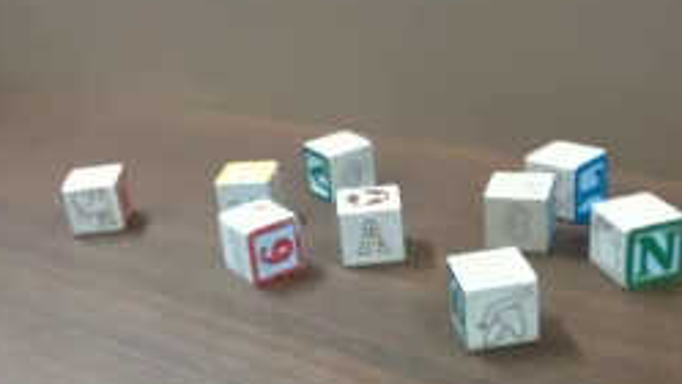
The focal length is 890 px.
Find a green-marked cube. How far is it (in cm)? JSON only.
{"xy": [639, 220], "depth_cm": 38.3}
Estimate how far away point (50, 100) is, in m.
0.789
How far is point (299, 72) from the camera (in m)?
0.638
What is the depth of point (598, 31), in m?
0.487
